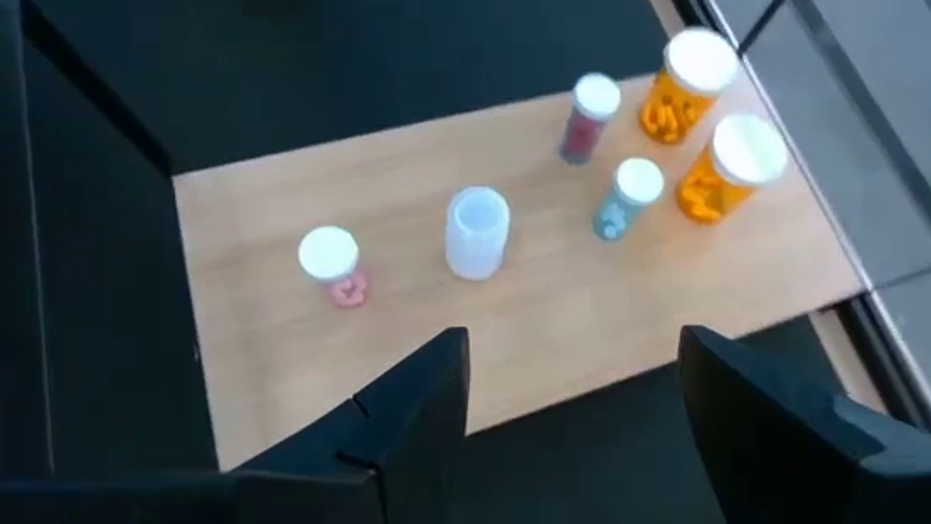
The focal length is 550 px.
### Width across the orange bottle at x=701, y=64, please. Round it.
4 cm

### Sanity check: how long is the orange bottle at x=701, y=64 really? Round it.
7 cm

